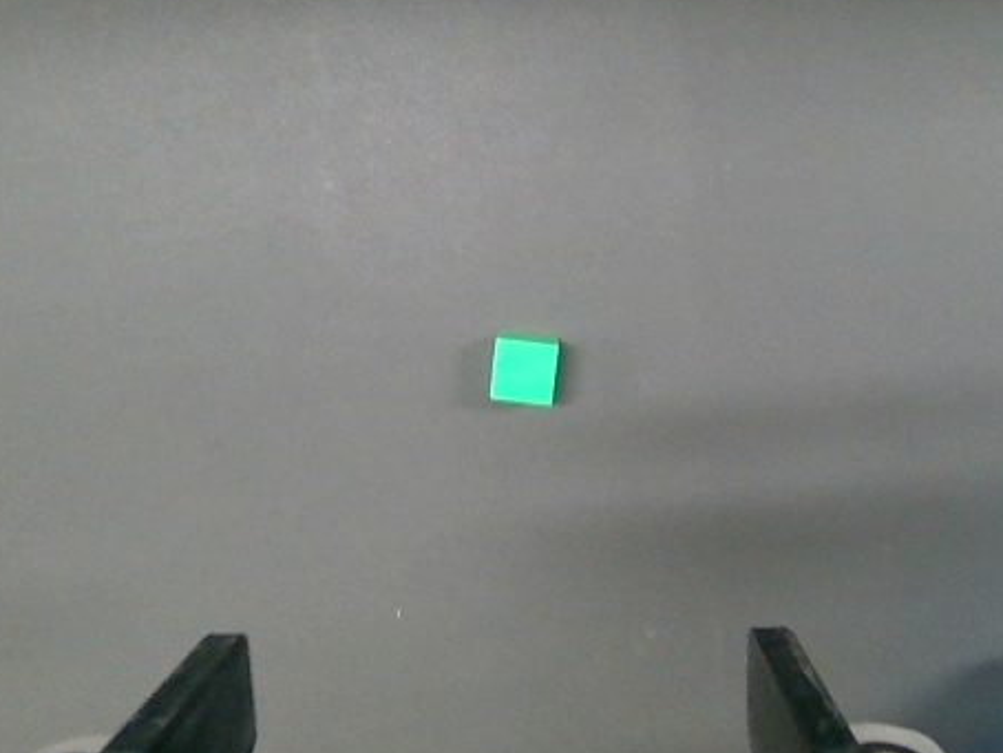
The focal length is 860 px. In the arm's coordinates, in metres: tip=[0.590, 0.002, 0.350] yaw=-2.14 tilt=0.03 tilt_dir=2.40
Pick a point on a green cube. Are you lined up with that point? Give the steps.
Green cube: pixel (526, 369)
Spot straight below the gripper: (542, 408)
Gap right in the image ≈ -0.008 m
Gap up in the image ≈ 0.022 m
Image right, in the arm's axes = (cos(yaw), sin(yaw)) = (cos(-2.14), sin(-2.14)) = (-0.539, -0.842)
Image up, in the arm's axes = (-sin(yaw), cos(yaw)) = (0.842, -0.539)
Move = gap right × image right + gap up × image up = -0.008 × (-0.539, -0.842) + 0.022 × (0.842, -0.539) = (0.023, -0.005) m
Target = tip + move = (0.590, 0.002) + (0.023, -0.005) = (0.613, -0.003) m
Distance to move = √(0.023² + (-0.005)²) = 0.024 m
Lined up (within 0.02 m)? 0.024 ≥ 0.02, so no
